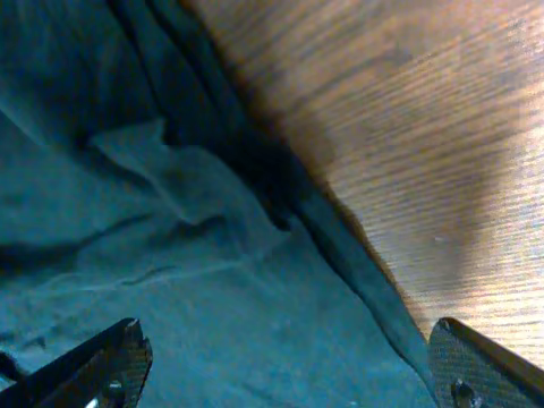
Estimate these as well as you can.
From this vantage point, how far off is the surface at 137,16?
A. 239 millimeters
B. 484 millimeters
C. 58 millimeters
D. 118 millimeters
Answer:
D
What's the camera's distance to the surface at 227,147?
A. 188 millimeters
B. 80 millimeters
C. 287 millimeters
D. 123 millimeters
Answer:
D
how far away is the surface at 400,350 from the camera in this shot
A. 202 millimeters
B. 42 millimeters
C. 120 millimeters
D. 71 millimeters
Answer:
C
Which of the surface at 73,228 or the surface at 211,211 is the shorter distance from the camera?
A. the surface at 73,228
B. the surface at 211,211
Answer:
B
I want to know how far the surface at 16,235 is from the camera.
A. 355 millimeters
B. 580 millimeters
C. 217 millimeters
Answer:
C
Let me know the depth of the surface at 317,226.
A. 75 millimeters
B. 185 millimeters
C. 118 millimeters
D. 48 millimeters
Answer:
C
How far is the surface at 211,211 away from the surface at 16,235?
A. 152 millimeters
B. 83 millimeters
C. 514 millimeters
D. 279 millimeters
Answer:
A
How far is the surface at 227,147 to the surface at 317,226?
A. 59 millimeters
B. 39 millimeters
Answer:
B
